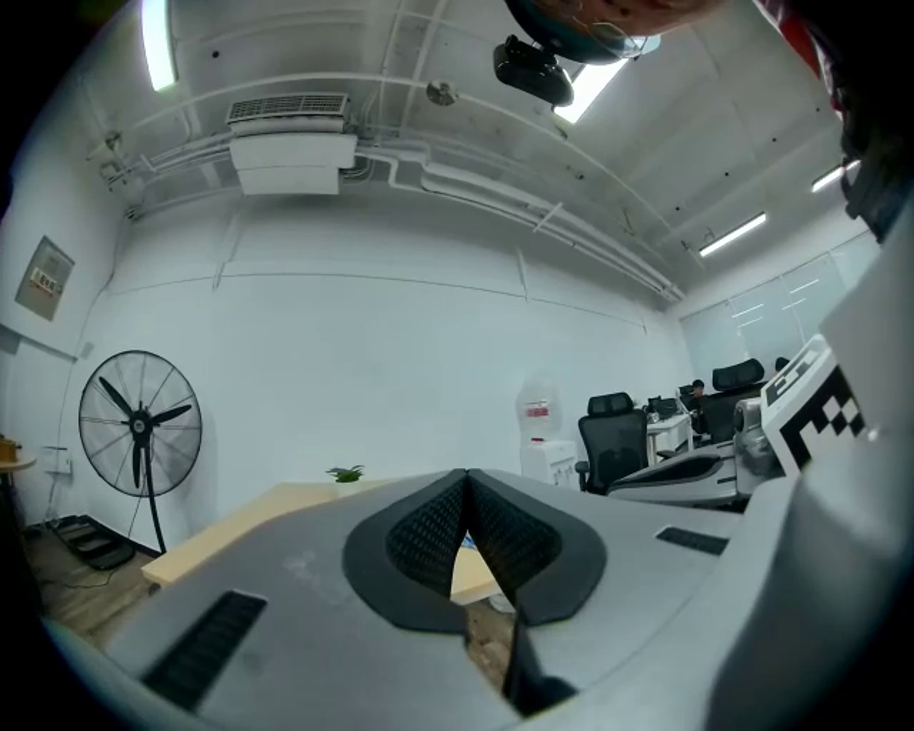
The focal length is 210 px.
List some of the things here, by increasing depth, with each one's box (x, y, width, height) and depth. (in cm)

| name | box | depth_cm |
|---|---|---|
| green potted plant | [327, 465, 37, 18] | 77.8 |
| black office chair | [576, 393, 72, 102] | 134.5 |

